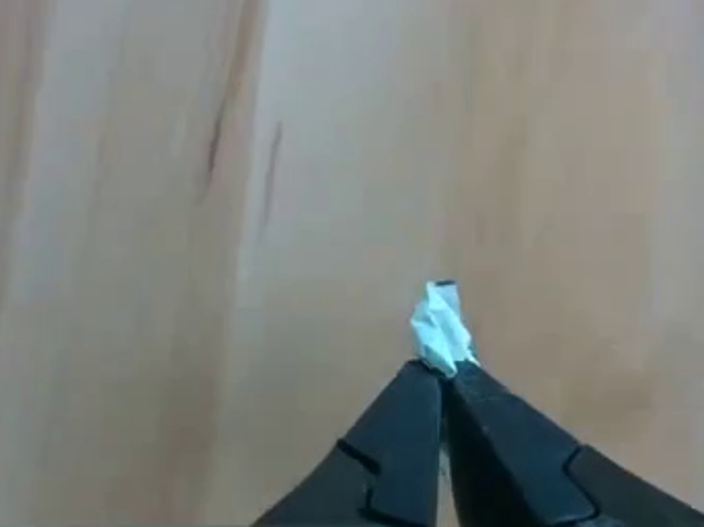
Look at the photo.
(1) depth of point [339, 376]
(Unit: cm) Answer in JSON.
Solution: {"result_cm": 13.5}
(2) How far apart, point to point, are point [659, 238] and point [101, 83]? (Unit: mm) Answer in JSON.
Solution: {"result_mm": 125}
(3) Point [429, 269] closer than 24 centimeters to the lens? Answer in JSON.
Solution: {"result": true}
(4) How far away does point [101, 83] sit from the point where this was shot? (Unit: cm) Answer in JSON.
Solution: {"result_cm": 14.3}
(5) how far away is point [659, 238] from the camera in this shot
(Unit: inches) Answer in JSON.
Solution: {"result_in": 5.7}
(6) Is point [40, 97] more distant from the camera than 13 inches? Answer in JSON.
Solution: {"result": false}
